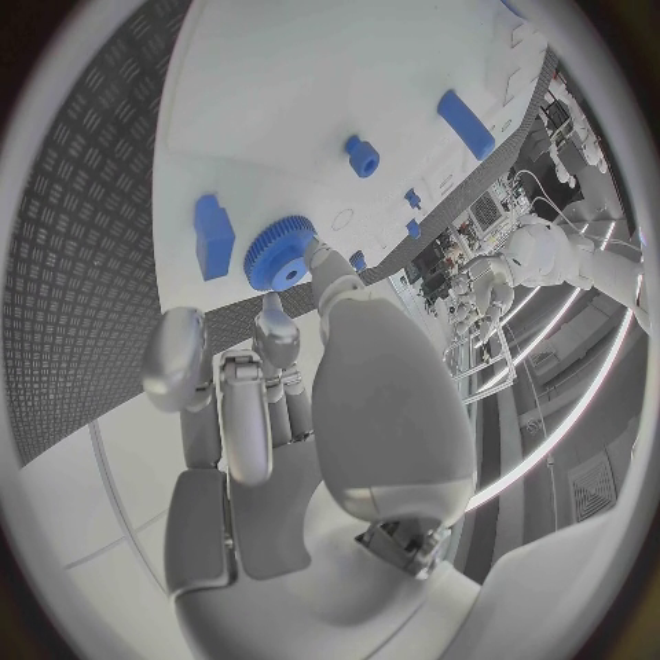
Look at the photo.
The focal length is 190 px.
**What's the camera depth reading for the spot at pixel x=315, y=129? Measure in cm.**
6.4 centimeters.

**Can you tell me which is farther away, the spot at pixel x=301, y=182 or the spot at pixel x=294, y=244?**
The spot at pixel x=294, y=244.

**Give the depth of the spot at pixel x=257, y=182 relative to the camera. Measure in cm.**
7.8 centimeters.

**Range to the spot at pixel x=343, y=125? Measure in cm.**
6.9 centimeters.

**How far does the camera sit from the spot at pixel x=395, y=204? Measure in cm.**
19.4 centimeters.

